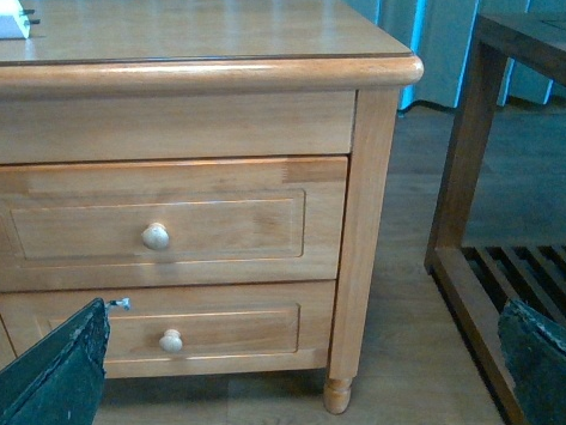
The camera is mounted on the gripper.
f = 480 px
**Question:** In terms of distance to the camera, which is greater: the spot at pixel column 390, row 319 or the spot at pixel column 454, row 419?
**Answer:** the spot at pixel column 390, row 319

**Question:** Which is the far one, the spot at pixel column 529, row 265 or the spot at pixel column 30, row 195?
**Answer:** the spot at pixel column 529, row 265

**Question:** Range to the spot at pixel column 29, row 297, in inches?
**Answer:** about 19.6 inches

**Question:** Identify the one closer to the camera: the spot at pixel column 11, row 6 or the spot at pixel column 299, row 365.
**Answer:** the spot at pixel column 11, row 6

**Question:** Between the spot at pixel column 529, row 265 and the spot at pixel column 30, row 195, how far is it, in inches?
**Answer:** about 32.9 inches

